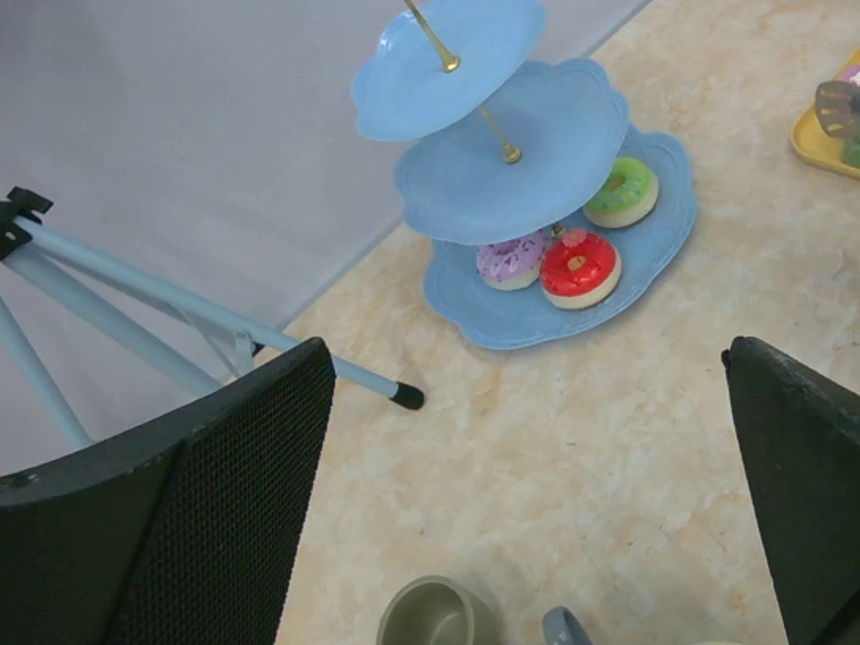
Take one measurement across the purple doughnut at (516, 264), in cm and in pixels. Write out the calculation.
Real size ≈ 6.1 cm
Edge pixels: (478, 268), (545, 249)
Size in pixels = sqrt((545 - 478)^2 + (268 - 249)^2) = 70 px
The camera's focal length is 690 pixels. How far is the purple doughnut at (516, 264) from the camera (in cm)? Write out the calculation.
Depth = focal length * real size / size in pixels = 690 * 6.1 / 70 = 60.1 cm
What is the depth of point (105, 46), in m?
0.55
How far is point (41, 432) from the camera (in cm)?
65.7
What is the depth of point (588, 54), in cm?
81.1
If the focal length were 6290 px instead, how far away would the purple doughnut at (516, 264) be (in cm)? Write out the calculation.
Depth = focal length * real size / size in pixels = 6290 * 6.1 / 70 = 548.1 cm
